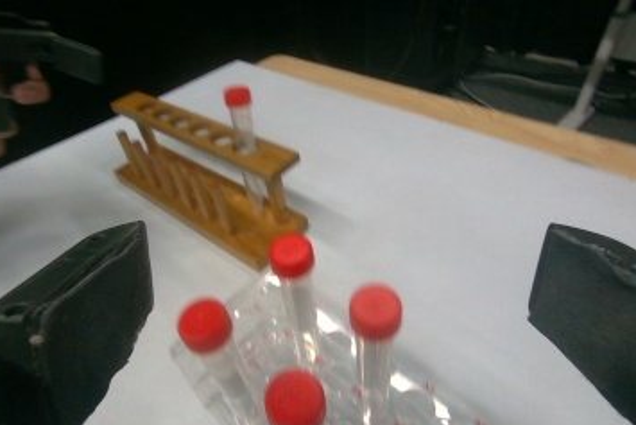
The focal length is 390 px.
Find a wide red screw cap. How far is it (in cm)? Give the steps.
Location: (205, 325)
Endpoints: (182, 340), (226, 311)
Apparent size = sqrt((226 - 182)^2 + (340 - 311)^2) = 53 px
True size ≈ 2.0 cm
Distance from the camera = focal length * true size / apparent size = 390 * 2.0 / 53 = 14.7 cm
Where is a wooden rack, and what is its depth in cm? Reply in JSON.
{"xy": [196, 194], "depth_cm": 34.7}
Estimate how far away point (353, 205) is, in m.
0.388
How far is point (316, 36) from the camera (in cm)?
173.9
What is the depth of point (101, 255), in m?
0.072
